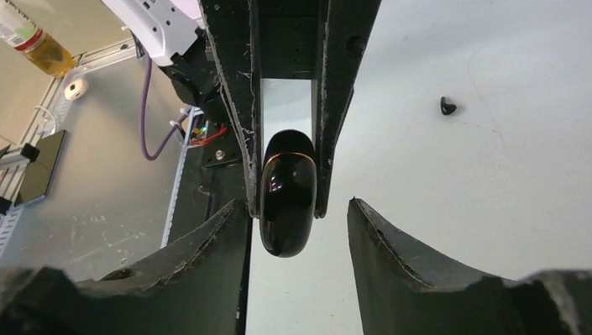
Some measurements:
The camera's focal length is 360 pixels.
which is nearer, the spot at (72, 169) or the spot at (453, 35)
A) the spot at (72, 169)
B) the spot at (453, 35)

B) the spot at (453, 35)

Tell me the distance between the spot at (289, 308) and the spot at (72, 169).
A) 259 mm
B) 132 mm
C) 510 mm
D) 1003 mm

C) 510 mm

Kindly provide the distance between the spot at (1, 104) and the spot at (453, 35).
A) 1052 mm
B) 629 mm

A) 1052 mm

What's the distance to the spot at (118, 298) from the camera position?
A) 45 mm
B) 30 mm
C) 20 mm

A) 45 mm

